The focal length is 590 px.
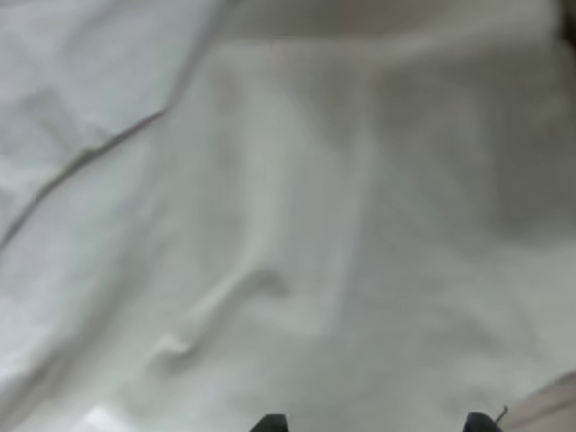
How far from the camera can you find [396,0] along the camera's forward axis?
0.435 feet

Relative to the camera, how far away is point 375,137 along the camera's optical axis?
0.140 m

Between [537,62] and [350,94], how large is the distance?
43 mm

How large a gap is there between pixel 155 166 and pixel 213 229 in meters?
0.023

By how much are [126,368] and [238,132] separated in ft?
0.271

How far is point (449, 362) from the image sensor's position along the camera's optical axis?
138mm

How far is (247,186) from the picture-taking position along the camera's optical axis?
0.515ft

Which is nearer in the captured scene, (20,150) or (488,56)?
(488,56)

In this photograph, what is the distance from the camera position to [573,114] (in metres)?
0.117

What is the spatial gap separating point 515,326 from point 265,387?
7.9cm

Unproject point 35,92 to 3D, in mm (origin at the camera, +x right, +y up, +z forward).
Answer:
(-67, 33, 171)

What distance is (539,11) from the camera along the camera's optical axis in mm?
123

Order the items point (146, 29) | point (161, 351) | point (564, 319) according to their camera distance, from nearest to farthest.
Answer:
point (564, 319)
point (146, 29)
point (161, 351)

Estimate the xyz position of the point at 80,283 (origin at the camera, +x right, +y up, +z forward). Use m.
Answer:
(-0.060, -0.020, 0.181)

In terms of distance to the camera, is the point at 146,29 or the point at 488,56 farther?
the point at 146,29

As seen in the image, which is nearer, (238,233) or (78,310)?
(238,233)

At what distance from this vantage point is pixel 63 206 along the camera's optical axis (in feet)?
0.584

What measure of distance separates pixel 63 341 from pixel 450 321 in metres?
0.119

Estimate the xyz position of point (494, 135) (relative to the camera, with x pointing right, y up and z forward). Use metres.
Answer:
(0.046, 0.018, 0.125)

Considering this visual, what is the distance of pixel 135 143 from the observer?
16.7 cm

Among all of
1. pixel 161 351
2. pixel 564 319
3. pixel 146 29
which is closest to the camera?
pixel 564 319

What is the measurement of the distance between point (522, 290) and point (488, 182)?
0.025 metres

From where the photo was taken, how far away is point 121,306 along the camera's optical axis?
17.9cm
